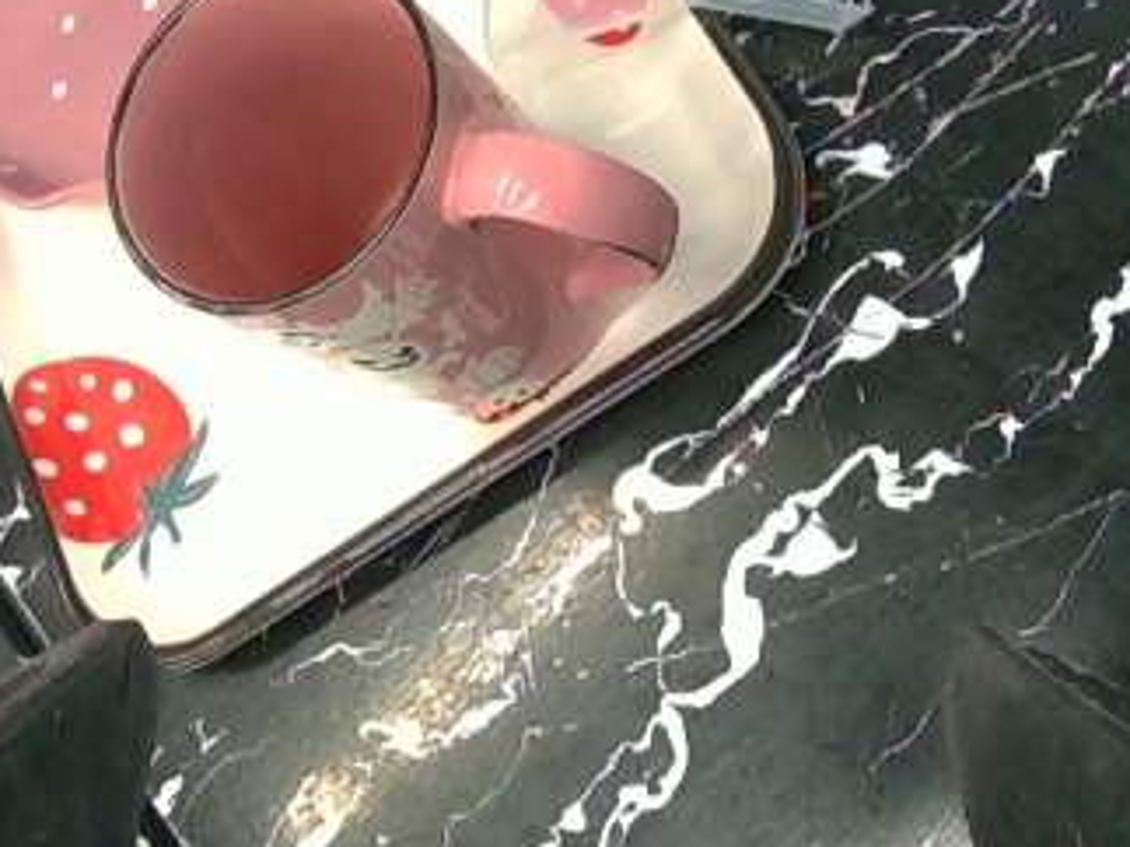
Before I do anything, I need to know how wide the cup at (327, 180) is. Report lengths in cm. 7.4 cm, roughly.
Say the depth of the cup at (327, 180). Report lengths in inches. Depth: 14.1 in.
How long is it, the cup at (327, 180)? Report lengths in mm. About 137 mm.
